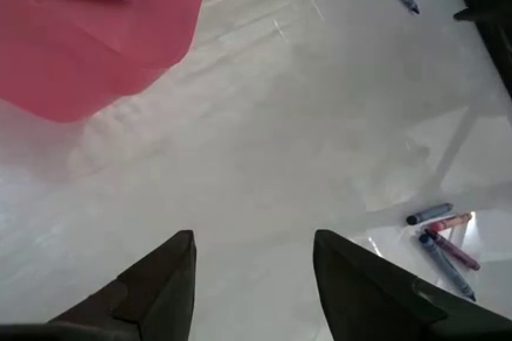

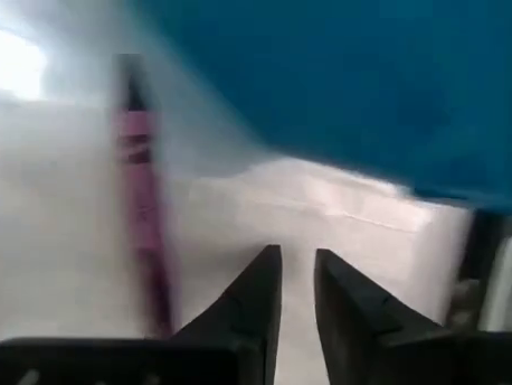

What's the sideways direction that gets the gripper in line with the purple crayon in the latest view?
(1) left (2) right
1
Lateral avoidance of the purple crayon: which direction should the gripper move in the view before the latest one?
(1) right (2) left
2
